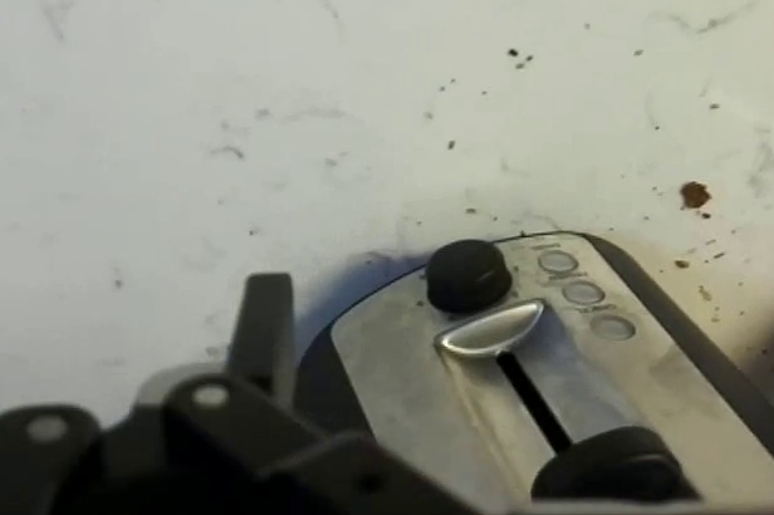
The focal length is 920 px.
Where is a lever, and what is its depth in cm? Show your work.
Position in the image: (616, 465)
Opposite edges: (546, 462), (681, 465)
Size in pixels = √((681 − 546)² + (465 − 462)²) = 135 px
Physical size ≈ 3.3 cm
Depth = focal length × physical size / size in pixels = 920 × 3.3 / 135 = 22.5 cm
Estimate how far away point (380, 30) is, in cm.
30.9
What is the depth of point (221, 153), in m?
0.314
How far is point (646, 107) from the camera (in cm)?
34.9
